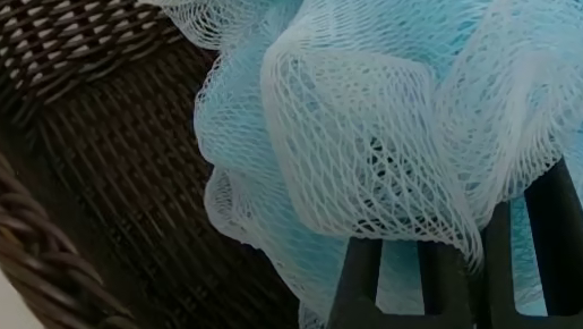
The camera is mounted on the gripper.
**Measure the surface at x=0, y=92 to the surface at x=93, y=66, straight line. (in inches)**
1.8 inches

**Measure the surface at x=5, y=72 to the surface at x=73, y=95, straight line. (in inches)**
1.3 inches

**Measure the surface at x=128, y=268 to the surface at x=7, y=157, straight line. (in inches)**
3.7 inches

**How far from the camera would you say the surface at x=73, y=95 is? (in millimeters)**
334 millimeters

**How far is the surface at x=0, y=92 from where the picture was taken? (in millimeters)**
305 millimeters

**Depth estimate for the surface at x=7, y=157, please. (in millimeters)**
208 millimeters

